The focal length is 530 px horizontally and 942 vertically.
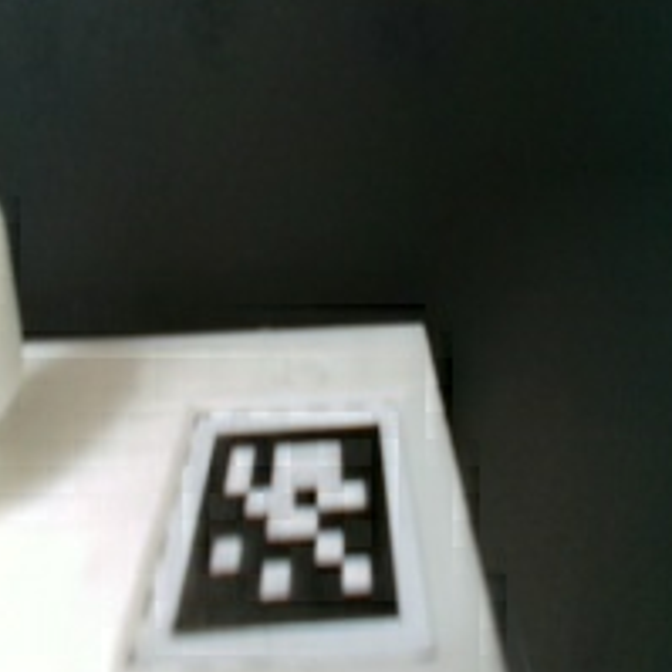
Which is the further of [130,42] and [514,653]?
[514,653]

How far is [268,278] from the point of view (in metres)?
0.09

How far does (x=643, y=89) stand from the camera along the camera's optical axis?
8.7cm

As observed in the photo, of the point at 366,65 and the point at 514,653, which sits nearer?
the point at 366,65

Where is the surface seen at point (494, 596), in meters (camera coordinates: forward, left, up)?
(0.104, -0.031, -0.029)

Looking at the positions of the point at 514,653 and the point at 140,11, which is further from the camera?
the point at 514,653

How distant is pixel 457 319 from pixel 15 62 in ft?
0.24

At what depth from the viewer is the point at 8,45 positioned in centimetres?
8.1

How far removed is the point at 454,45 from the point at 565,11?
0.059 ft

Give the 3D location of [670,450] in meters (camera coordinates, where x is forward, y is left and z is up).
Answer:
(0.100, -0.063, -0.012)

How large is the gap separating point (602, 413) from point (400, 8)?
2.21 inches

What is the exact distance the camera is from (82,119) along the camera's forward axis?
84mm

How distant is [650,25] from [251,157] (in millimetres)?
66

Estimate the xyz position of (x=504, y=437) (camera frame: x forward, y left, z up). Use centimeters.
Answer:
(9.8, -3.1, -1.1)

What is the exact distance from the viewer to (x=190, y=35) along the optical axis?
0.08m

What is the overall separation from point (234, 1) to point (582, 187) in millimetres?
60

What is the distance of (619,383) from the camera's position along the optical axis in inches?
3.82

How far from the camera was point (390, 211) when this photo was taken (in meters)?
0.09

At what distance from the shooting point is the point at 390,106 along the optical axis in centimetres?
8.6

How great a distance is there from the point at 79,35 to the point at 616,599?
4.42 inches

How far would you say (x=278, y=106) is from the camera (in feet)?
0.28
